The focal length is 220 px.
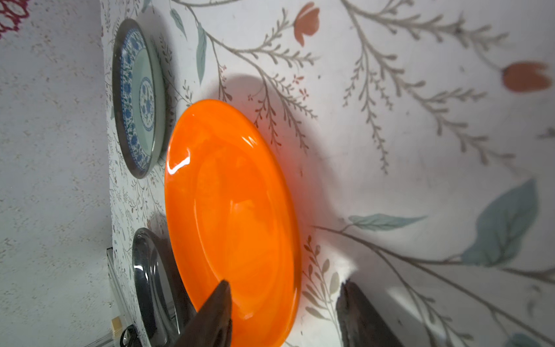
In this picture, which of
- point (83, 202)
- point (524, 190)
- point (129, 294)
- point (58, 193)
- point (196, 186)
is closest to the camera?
point (524, 190)

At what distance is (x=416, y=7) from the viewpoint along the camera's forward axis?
0.070 meters

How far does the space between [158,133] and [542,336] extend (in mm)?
243

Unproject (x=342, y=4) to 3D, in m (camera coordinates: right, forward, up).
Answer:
(0.027, 0.087, 0.064)

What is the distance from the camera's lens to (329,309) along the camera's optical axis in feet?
0.355

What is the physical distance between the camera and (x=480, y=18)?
0.059m

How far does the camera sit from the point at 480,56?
0.060 meters

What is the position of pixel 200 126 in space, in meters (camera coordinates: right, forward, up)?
(-0.050, 0.148, 0.029)

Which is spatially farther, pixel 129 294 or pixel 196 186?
pixel 129 294

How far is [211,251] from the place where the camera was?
0.575ft

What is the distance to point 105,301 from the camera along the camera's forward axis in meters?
0.642

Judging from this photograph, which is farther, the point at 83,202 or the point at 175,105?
the point at 83,202

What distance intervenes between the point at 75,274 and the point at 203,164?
0.636 meters

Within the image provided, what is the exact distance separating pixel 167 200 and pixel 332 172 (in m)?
0.152

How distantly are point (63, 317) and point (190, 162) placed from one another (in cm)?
72.0

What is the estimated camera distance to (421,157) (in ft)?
0.241

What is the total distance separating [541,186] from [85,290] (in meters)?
0.827

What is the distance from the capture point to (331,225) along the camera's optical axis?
102 mm

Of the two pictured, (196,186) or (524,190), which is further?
(196,186)

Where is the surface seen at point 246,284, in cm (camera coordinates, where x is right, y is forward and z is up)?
(-2.0, 14.7, -6.8)

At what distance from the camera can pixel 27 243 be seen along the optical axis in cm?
48.2

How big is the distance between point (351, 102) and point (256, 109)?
0.060m

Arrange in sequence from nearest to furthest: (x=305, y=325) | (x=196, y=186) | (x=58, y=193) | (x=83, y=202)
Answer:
(x=305, y=325), (x=196, y=186), (x=58, y=193), (x=83, y=202)
